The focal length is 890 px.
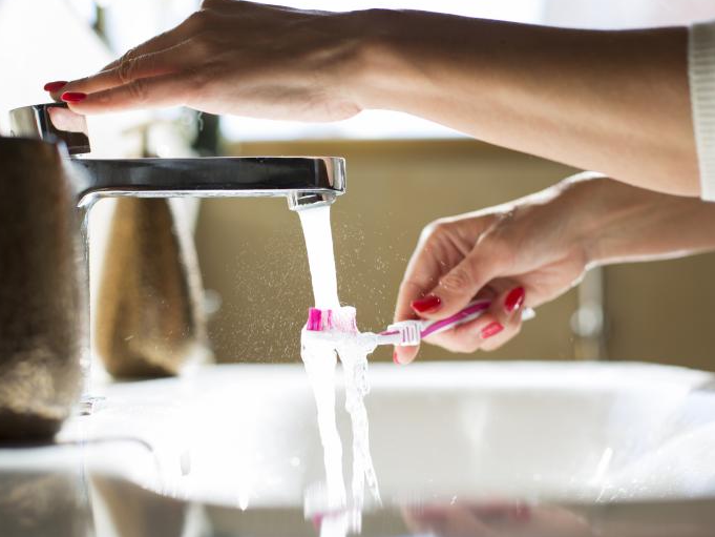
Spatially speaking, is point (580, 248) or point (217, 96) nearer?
point (217, 96)

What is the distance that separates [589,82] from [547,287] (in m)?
0.32

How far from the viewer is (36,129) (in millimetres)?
414

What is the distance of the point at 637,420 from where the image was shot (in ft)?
1.98

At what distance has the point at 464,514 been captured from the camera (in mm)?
267

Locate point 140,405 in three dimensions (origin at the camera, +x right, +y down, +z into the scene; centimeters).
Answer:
(-13, 8, 54)

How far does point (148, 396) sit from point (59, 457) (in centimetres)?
24

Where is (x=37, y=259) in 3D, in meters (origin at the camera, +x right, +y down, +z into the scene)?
(-0.13, 0.00, 0.36)

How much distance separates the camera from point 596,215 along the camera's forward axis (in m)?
0.69

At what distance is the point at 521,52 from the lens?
1.35ft

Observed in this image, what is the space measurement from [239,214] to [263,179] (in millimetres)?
300

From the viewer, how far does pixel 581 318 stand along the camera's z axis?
1334 mm

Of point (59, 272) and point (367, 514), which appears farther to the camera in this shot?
point (59, 272)

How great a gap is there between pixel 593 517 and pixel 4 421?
24 cm

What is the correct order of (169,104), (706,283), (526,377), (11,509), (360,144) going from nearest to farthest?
(11,509), (169,104), (526,377), (360,144), (706,283)

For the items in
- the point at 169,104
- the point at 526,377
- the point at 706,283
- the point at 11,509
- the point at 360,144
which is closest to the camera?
the point at 11,509

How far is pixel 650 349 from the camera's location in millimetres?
1409

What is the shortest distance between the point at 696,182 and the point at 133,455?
29cm

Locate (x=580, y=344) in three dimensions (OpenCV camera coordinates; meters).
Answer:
(0.33, 0.11, 1.34)

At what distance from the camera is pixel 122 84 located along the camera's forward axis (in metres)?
0.44

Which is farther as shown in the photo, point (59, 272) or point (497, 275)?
point (497, 275)

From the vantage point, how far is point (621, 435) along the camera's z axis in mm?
598

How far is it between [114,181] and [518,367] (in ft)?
1.39
